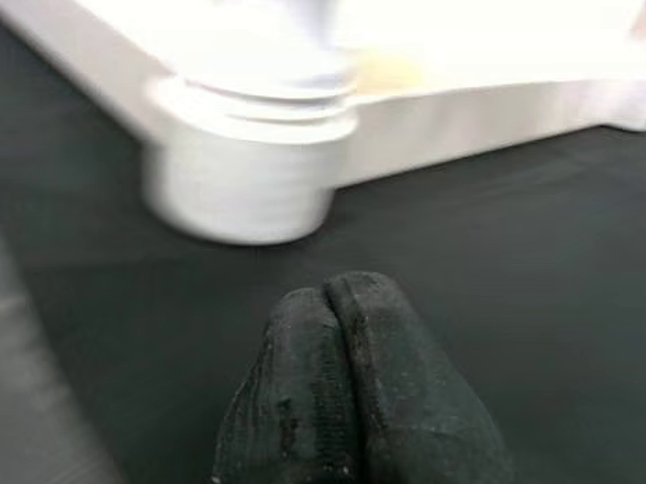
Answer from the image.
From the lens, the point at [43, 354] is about 12 cm away.
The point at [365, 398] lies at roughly 6 cm from the camera.
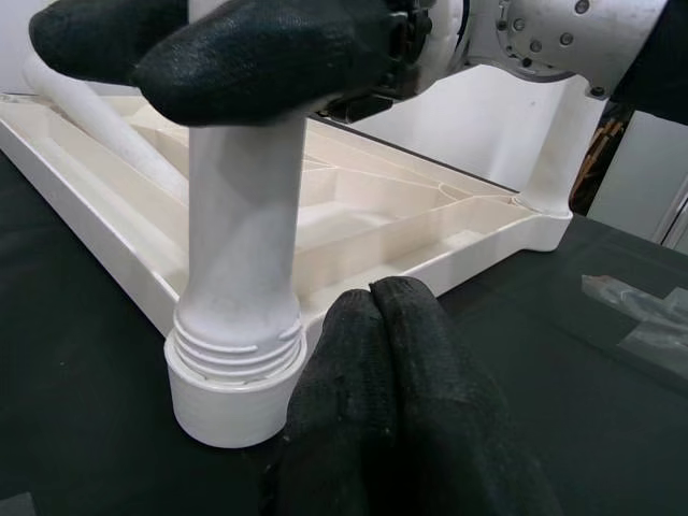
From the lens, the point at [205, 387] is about 16 cm away.
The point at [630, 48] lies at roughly 17 cm from the camera.
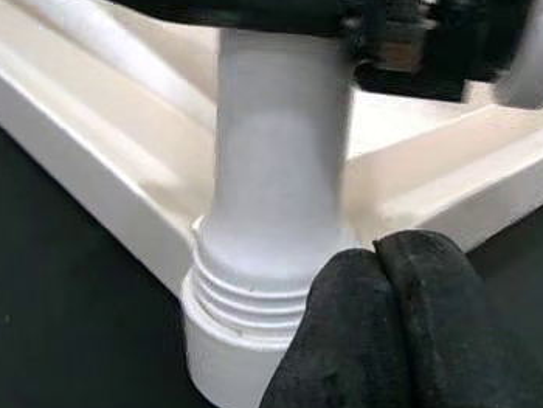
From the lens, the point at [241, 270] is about 18 cm away.
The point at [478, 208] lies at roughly 27 cm from the camera.
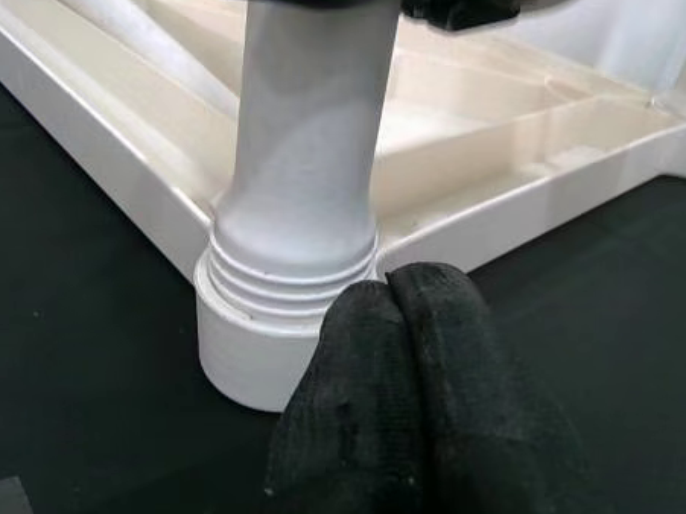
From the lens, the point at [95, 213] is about 27 cm away.
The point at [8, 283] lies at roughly 23 cm from the camera.
